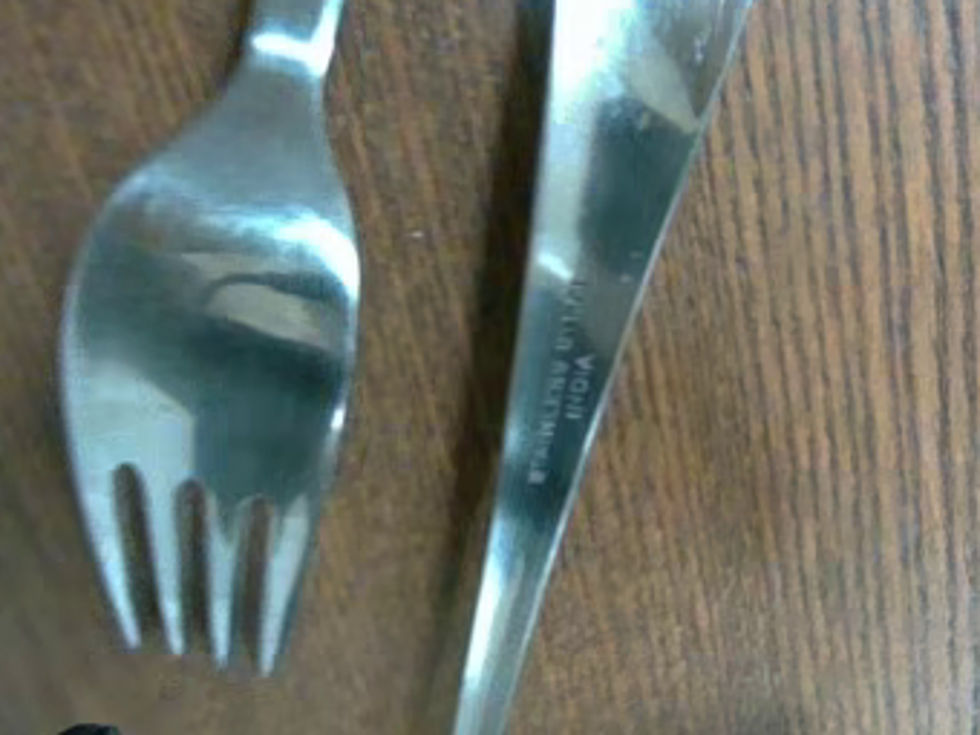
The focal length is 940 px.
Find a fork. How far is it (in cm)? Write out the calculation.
Location: (208, 347)
Edges: (68, 293), (356, 295)
Size in the image = √((356 - 68)² + (295 - 293)²) = 288 px
True size ≈ 2.6 cm
Depth = focal length · true size / size in the image = 940 · 2.6 / 288 = 8.5 cm
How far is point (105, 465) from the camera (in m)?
0.093
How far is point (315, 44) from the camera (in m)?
0.087
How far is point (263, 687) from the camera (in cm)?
11.9
